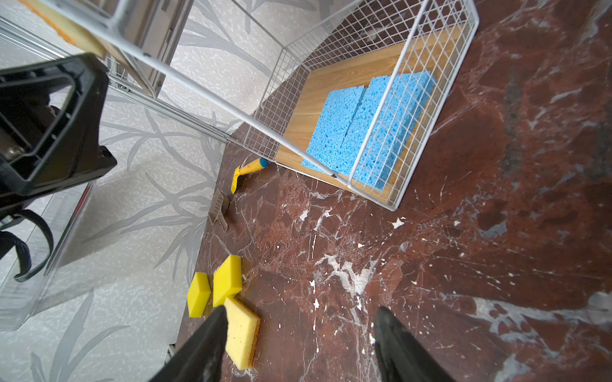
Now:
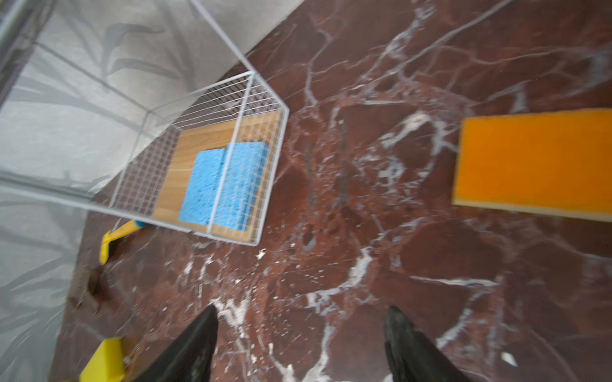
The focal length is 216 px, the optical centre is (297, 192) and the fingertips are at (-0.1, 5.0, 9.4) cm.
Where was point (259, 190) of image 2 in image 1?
[412, 140]
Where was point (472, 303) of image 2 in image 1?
out of view
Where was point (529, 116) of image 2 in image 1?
out of view
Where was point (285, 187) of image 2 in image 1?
[453, 140]
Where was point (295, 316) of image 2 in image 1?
[447, 319]
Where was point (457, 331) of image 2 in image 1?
out of view
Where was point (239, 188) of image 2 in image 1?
[382, 135]
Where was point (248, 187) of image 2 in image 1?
[399, 133]
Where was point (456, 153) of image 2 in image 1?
out of view
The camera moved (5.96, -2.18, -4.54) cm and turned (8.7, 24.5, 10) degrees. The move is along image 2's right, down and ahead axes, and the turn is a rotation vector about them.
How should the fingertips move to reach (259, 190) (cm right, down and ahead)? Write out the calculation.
In image 1: (412, 140)
Lens distortion: small
Without the rotation = (412, 140) rotated by (-8.7, -24.5, -10) degrees = (303, 169)
Parallax in x = 303 − 259 = 44 px
Pixels from centre = 303 − 297 = 6 px
Depth = (focal length × move right − pixels from centre × move ahead) / parallax = (216 × 5.96 − 6 × (-4.54)) / 44 = (1287.36 − (-27.24)) / 44 = 1314.6 / 44 = 29.9 cm
Right of the camera = (x − centre x) × depth / focal length = (259 − 297) × 29.9 / 216 = -5.3 cm
Down from the camera = (y − centre y) × depth / focal length = (190 − 192) × 29.9 / 216 = -0.3 cm
Offset = (right, down, depth) − fingertips = (-5.3, -0.3, 29.9) − (-0.1, 5.0, 9.4) = (-5.2, -5.3, 20.5) cm
Between the fingers? no
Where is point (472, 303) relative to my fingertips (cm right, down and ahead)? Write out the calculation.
In image 1: out of view, so can't triangulate
Depth by eye ≈ 16.8 cm
Right of the camera ≈ 13.7 cm
Down from the camera ≈ 8.1 cm
Offset = (right, down, depth) − fingertips = (13.7, 8.1, 16.8) − (-0.1, 5.0, 9.4) = (13.8, 3.1, 7.4) cm
Between the fingers? no
